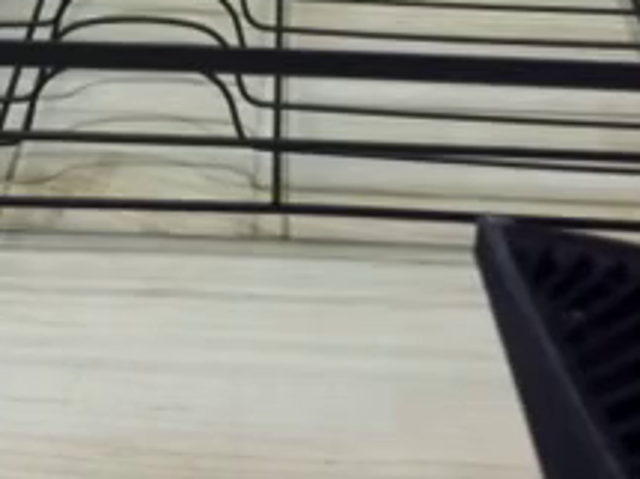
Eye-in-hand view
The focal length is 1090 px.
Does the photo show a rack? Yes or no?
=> Yes
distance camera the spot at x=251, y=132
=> The camera is 44.8 cm from the spot at x=251, y=132.
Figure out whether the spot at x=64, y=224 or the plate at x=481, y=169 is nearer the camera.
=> I don't see the plate anywhere in the frame.
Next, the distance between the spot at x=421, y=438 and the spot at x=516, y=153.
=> approx 14.2 cm
